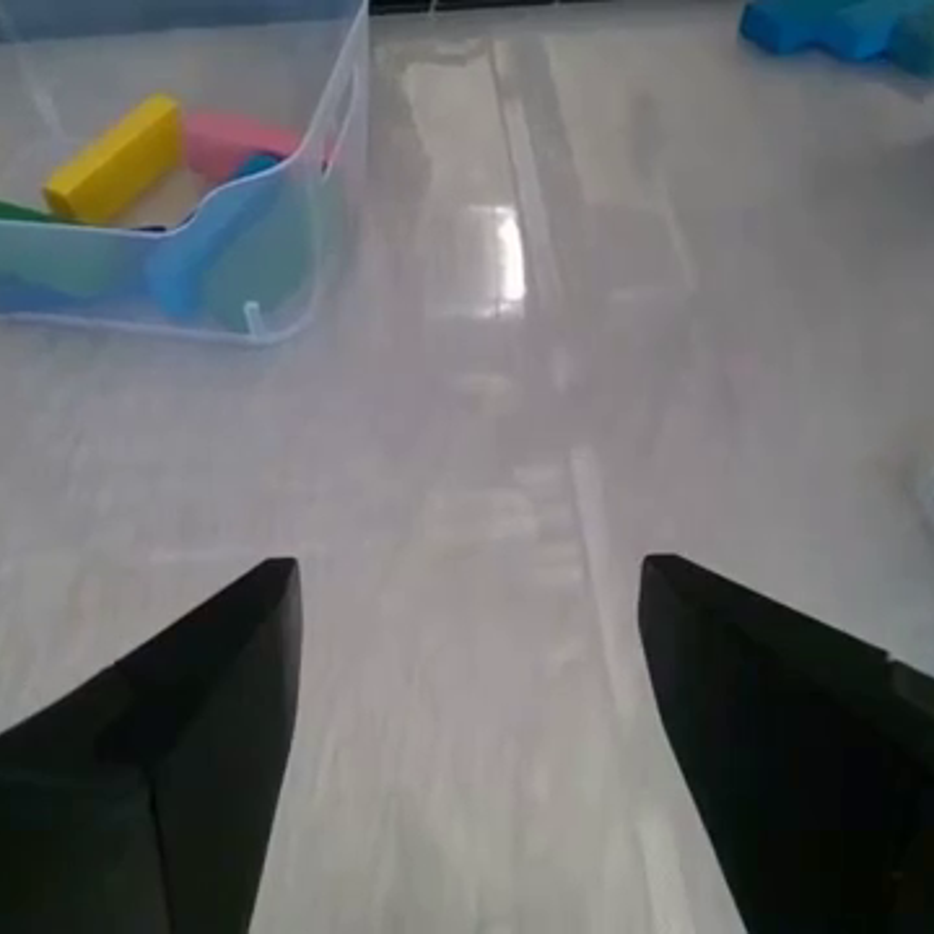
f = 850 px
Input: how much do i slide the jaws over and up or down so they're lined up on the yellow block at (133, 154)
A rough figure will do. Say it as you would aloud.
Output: Twelve centimetres to the left and six centimetres up.
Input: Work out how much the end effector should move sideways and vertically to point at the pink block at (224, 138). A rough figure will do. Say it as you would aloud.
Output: Eight centimetres to the left and six centimetres up.
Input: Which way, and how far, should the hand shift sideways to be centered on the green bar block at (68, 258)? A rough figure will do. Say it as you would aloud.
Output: Thirteen centimetres to the left.
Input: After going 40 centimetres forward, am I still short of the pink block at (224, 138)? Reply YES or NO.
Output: NO.
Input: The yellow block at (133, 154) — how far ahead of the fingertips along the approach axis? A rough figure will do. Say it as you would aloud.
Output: Thirty-one centimetres.
